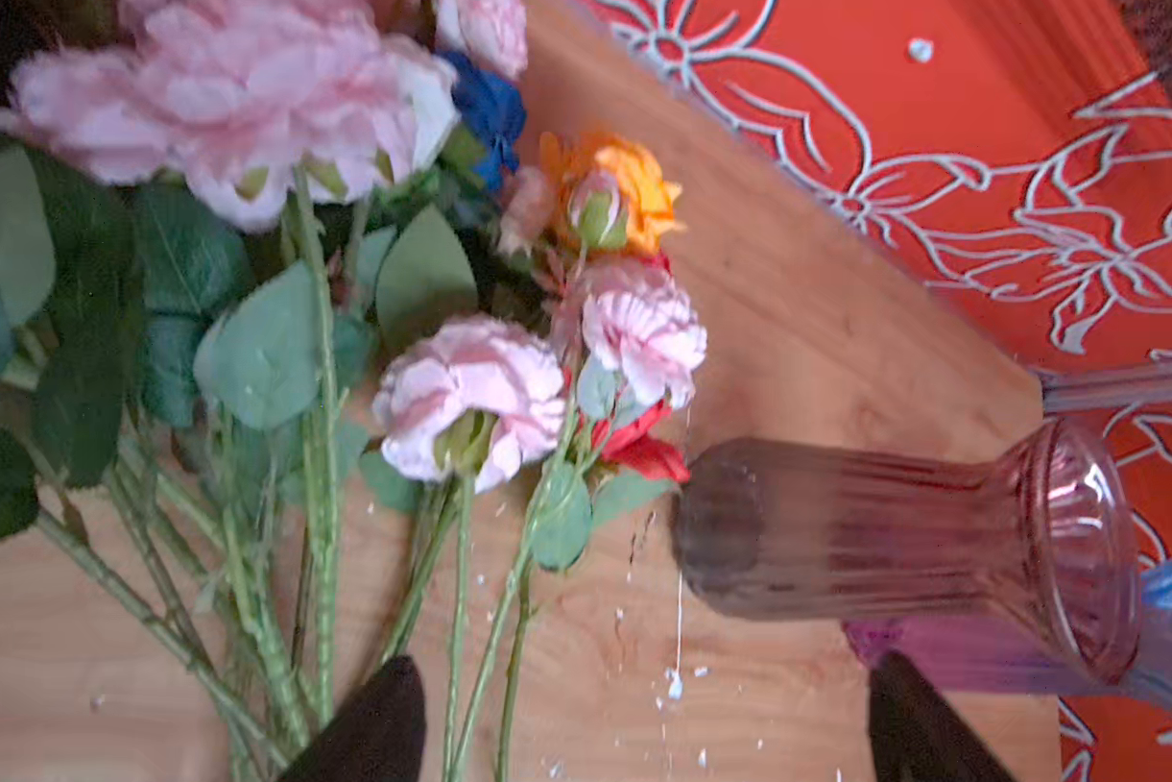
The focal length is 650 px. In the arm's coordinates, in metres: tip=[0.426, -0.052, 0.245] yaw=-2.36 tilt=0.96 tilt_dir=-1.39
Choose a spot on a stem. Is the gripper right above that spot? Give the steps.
Stem: at (502, 765)
Spot straight below the gripper: (279, 576)
Error right in the picture ≈ 0.106 m
Error up in the picture ≈ -0.085 m
Picture right, in the arm's axes = (cos(yaw), sin(yaw)) = (cos(-2.36), sin(-2.36)) = (-0.710, -0.704)
Picture up, in the arm's axes = (-sin(yaw), cos(yaw)) = (0.704, -0.710)
Move = error right * picture right + error up * picture up = 0.106 * (-0.710, -0.704) + (-0.085) * (0.704, -0.710) = (-0.135, -0.014) m
New position = tip + move = (0.426, -0.052) + (-0.135, -0.014) = (0.291, -0.066) m
Length of the move = sqrt((-0.135)^2 + (-0.014)^2) = 0.136 m
Lined up (within 0.02 m)? 0.136 >= 0.02, so no
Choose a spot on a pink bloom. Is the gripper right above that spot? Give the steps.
Pink bloom: at (483, 365)
Spot straight below the gripper: (279, 576)
Error right in the picture ≈ 0.046 m
Error up in the picture ≈ 0.076 m
Picture right, in the arm's axes = (cos(yaw), sin(yaw)) = (cos(-2.36), sin(-2.36)) = (-0.710, -0.704)
Picture up, in the arm's axes = (-sin(yaw), cos(yaw)) = (0.704, -0.710)
Move = error right * picture right + error up * picture up = 0.046 * (-0.710, -0.704) + 0.076 * (0.704, -0.710) = (0.021, -0.086) m
New position = tip + move = (0.426, -0.052) + (0.021, -0.086) = (0.447, -0.138) m
Length of the move = sqrt(0.021^2 + (-0.086)^2) = 0.089 m
Lined up (within 0.02 m)? 0.089 >= 0.02, so no
